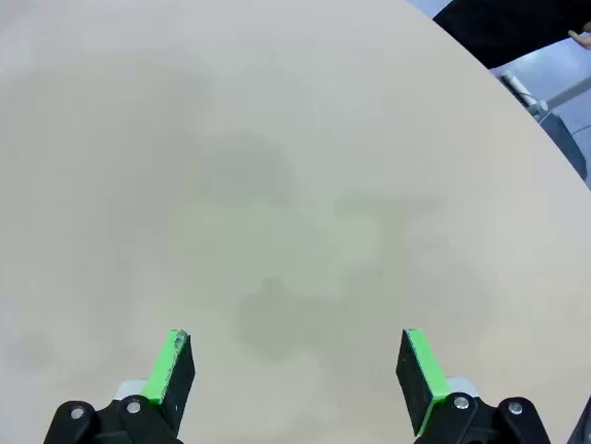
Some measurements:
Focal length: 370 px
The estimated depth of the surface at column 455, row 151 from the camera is 30.7 cm.
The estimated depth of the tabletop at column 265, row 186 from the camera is 27.0 cm.
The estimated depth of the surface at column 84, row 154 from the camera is 24.7 cm.
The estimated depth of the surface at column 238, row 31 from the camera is 28.5 cm.
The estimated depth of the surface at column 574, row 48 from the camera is 165.6 cm.
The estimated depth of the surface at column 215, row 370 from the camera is 24.4 cm.
